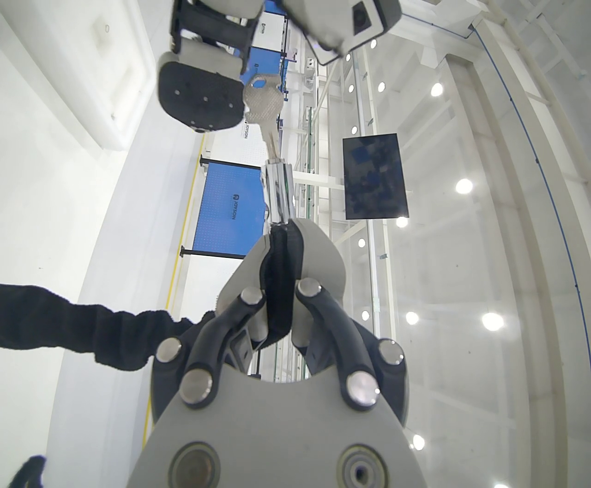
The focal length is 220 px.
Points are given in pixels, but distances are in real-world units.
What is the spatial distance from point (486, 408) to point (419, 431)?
114.1 centimetres

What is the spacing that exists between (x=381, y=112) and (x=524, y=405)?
17.356 ft

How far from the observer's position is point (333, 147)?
17.441 feet

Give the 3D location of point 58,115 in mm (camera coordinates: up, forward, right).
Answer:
(173, 280, -328)

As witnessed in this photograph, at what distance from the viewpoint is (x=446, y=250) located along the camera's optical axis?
11.410ft

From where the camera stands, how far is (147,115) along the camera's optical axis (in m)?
1.662

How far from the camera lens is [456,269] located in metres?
3.332

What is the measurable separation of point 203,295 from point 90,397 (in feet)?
4.741

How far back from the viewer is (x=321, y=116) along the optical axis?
5.485 meters

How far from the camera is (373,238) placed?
3.884 metres

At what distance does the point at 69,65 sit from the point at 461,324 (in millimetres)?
4289

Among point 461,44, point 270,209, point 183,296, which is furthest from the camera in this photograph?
point 461,44

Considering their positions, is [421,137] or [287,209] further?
[421,137]

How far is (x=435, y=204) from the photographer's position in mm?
3672

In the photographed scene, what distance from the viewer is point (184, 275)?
2.704 meters

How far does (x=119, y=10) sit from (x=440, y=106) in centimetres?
480.7

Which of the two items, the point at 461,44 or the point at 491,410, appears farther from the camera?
the point at 461,44

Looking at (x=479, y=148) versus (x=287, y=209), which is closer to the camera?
(x=287, y=209)

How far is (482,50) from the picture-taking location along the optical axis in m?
3.279

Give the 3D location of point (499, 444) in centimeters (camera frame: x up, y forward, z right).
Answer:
(-265.0, 251.8, 267.1)

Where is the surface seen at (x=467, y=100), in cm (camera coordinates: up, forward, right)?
(223.4, 336.2, 280.5)

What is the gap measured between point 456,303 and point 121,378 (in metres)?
4.126

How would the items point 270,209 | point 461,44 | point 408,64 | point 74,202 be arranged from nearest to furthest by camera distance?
point 270,209 → point 74,202 → point 461,44 → point 408,64
